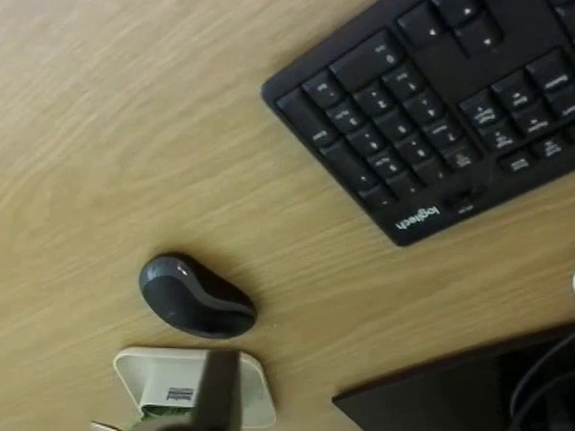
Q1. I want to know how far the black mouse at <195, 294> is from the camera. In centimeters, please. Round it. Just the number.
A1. 52

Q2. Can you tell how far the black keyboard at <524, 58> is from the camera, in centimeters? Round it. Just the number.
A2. 35

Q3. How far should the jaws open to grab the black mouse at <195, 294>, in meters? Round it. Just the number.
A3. 0.05

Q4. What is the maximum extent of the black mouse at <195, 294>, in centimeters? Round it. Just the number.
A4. 10

